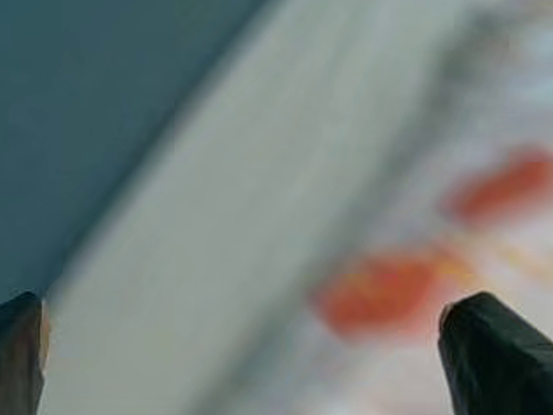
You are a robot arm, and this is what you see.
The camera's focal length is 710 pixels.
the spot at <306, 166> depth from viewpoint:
23.4 in
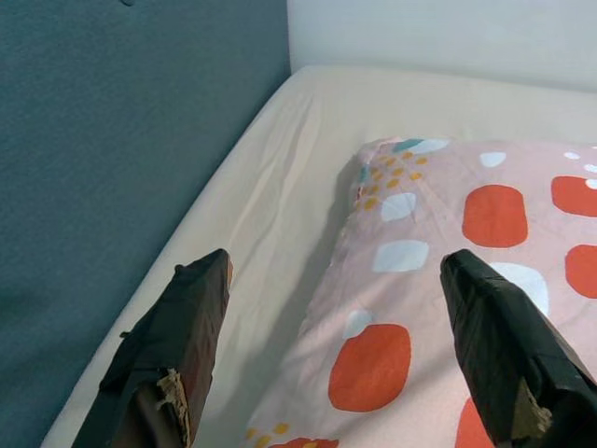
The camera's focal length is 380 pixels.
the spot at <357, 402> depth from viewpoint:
8.2 in
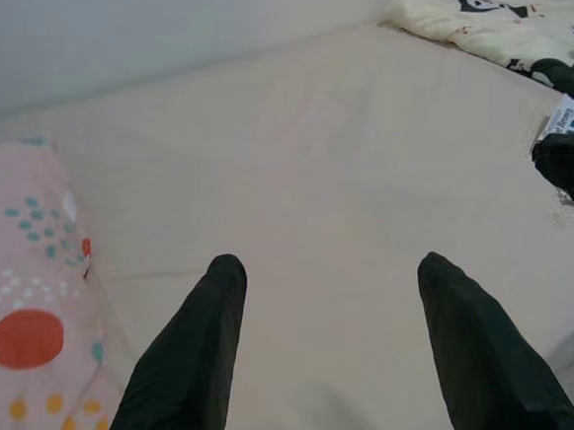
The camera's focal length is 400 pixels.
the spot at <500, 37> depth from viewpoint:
33.5 in
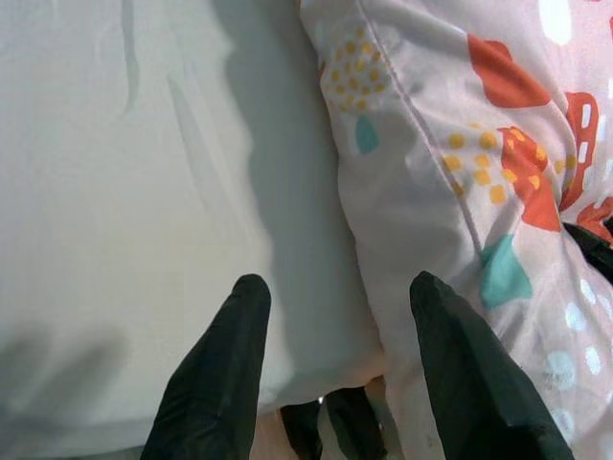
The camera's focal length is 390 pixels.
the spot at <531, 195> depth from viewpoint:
7.8 in
